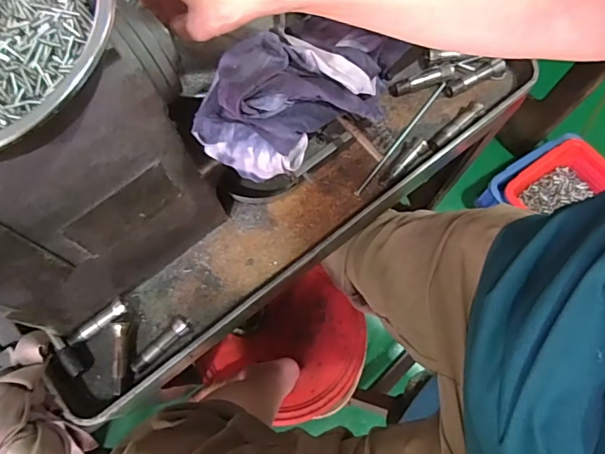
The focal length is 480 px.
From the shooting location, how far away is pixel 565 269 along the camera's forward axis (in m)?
0.303

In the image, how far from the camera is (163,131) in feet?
1.266

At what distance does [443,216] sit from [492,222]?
0.072 m

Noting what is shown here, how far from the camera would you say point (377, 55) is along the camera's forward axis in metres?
0.378

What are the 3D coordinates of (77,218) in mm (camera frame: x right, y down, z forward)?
(-185, -7, 392)

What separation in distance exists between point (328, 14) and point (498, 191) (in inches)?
36.56

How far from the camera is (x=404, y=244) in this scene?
552 millimetres

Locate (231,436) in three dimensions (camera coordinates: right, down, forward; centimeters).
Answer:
(-6.4, 18.8, 42.8)

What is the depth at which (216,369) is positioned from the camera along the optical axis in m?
0.831

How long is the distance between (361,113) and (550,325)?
0.204 metres

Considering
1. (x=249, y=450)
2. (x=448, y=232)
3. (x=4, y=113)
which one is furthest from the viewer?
(x=448, y=232)

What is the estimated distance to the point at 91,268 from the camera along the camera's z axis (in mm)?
462

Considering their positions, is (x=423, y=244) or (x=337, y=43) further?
(x=423, y=244)

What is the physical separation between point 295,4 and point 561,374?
0.301 m

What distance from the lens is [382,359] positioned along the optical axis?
1137 mm

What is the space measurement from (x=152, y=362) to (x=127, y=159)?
0.251m

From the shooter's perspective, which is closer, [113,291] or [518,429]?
[518,429]

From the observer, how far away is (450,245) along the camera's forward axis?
48.5cm

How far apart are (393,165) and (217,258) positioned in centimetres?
24.2

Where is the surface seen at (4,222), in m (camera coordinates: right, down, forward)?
(-0.218, -0.003, 0.348)

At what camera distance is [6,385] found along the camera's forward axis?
306 mm

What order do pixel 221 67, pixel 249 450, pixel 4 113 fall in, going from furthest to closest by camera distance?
pixel 249 450 > pixel 221 67 > pixel 4 113
